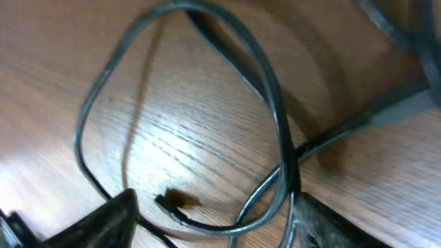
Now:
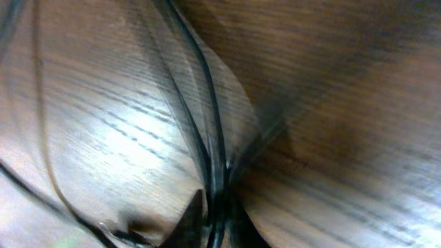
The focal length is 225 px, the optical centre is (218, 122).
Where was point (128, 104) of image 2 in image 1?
[174, 133]
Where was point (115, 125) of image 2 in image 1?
[162, 148]
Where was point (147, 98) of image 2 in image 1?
[188, 131]
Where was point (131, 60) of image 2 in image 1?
[178, 104]
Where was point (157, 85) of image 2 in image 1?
[197, 122]
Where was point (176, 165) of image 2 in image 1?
[207, 180]
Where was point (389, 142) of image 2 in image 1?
[350, 172]
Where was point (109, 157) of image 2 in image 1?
[156, 171]
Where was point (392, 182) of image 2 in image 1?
[354, 198]
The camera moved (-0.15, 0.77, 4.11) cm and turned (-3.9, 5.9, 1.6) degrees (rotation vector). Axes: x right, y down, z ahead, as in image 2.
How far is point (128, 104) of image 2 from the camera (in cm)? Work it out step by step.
Match in image 1: (174, 133)
Lens distortion: small
Without the rotation = (174, 133) rotated by (3.9, -5.9, -1.6) degrees = (150, 119)
Shift in x = 150 - 128 = 22 px
Pixels from centre = 150 - 218 = -68 px
Depth = (focal length * move right - pixels from centre * move ahead) / shift = (225 * (-0.15) - (-68) * 4.11) / 22 = (-33.75 - (-279.48)) / 22 = 245.73 / 22 = 11.2 cm
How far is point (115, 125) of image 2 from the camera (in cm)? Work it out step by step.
Match in image 1: (162, 148)
Lens distortion: small
Without the rotation = (162, 148) rotated by (3.9, -5.9, -1.6) degrees = (138, 135)
Shift in x = 138 - 115 = 23 px
Pixels from centre = 138 - 218 = -80 px
Depth = (focal length * move right - pixels from centre * move ahead) / shift = (225 * (-0.15) - (-80) * 4.11) / 23 = (-33.75 - (-328.8)) / 23 = 295.05 / 23 = 12.8 cm
